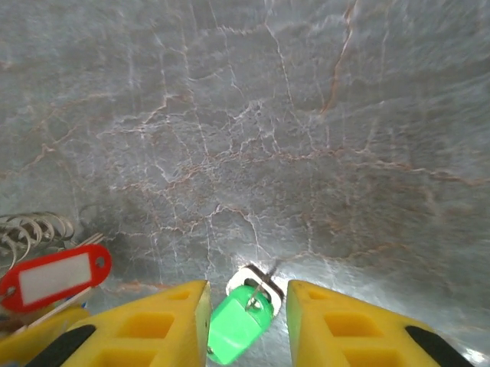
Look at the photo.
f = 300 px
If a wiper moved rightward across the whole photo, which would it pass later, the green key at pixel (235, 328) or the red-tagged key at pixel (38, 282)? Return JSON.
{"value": "the green key"}

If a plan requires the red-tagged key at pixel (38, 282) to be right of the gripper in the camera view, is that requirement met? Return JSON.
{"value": "no"}

